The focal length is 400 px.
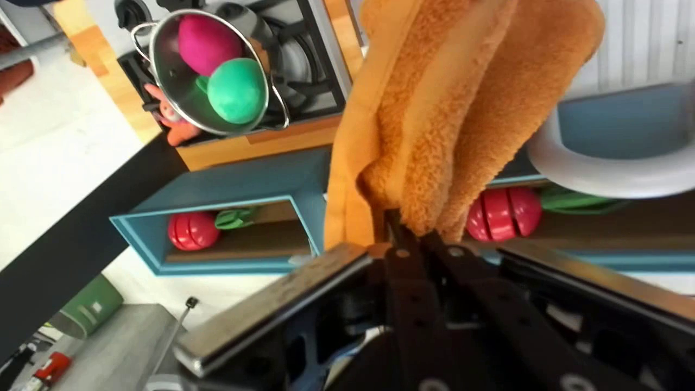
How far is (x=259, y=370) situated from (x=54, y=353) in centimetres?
244.0

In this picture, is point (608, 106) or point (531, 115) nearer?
point (531, 115)

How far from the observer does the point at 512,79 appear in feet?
0.506

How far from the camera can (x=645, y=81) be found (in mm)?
353

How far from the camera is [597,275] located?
0.106 meters

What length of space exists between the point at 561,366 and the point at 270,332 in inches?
2.34

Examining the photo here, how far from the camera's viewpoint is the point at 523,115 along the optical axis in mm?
154

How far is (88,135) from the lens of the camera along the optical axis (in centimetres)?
148.6

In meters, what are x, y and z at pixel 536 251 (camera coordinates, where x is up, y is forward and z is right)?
(-0.017, 0.123, 0.059)

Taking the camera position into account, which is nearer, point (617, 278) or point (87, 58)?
point (617, 278)

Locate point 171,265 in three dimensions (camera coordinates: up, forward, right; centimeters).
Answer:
(-8.9, 50.3, -22.1)

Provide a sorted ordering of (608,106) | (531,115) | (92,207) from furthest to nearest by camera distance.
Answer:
1. (92,207)
2. (608,106)
3. (531,115)

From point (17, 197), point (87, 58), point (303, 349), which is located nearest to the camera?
point (303, 349)

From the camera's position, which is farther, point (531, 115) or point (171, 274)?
point (171, 274)

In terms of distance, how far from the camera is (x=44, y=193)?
180.5 centimetres

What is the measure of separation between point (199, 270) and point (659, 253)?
443mm

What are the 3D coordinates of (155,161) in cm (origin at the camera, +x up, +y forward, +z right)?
(5.0, 56.8, -27.2)

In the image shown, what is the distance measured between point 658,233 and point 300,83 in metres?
0.348

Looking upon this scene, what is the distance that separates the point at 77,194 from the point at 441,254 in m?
1.993

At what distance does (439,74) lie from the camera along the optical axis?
0.140 meters

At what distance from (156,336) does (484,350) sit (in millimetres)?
2335

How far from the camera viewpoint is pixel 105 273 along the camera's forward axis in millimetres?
2089

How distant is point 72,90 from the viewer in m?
1.375
